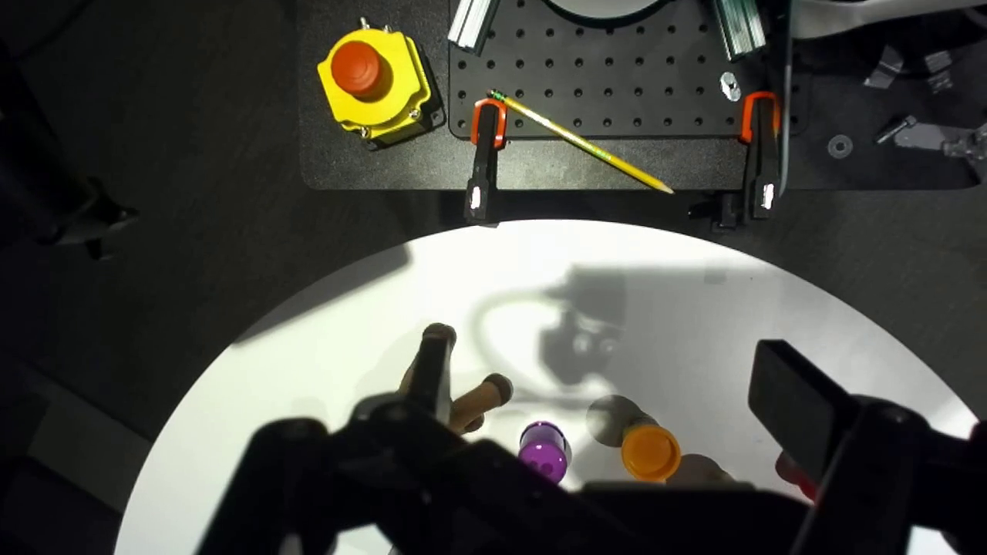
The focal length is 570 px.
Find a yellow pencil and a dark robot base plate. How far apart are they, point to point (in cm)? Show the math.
Yellow pencil: at (582, 142), depth ≈ 49.8 cm
Dark robot base plate: at (638, 101), depth ≈ 49.6 cm
Difference in the image plane ≈ 6.0 cm
Depth difference = 49.8 − 49.6 = 0.2 cm
Distance = √(difference in the image plane² + depth difference²) = √(6.0² + 0.2²) = 6.0 cm
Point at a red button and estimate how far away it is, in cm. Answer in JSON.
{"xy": [370, 77], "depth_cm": 43.7}
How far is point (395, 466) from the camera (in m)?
0.105
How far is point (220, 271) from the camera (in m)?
1.418
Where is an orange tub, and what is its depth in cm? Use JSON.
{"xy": [651, 454], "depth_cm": 49.9}
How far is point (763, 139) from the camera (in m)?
0.470
